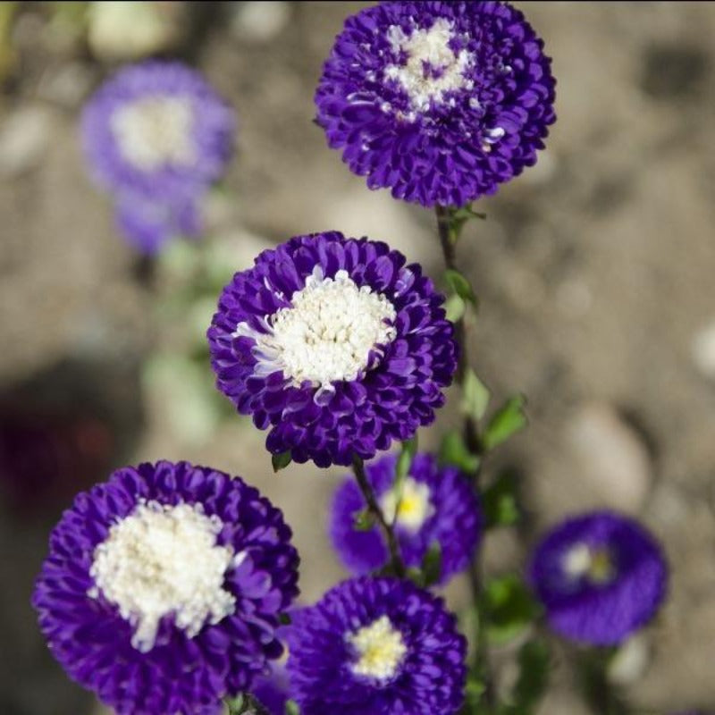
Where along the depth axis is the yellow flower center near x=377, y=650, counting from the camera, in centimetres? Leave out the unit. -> 36.2
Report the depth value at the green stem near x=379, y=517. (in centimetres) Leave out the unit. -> 37.4
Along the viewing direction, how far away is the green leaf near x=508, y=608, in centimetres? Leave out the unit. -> 46.8
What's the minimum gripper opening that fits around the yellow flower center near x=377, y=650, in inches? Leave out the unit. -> 0.5
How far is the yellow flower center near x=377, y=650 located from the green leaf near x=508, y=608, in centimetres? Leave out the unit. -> 11.2
